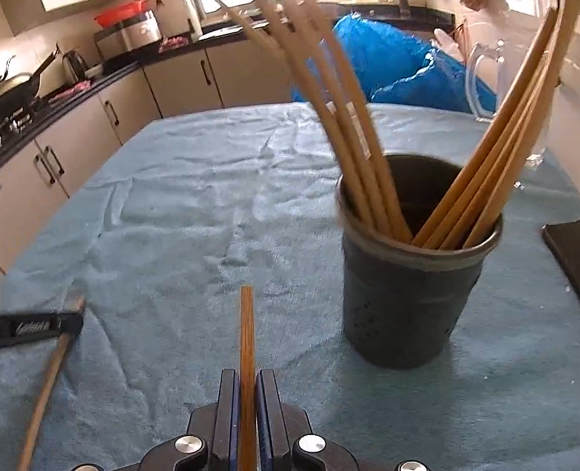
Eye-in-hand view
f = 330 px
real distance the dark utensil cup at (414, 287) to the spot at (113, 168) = 48.3 centimetres
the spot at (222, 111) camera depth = 55.6 centimetres
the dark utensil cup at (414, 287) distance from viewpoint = 13.1 centimetres
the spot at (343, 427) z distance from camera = 15.8 centimetres
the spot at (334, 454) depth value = 6.3 centimetres
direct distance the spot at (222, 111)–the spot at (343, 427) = 53.6 centimetres
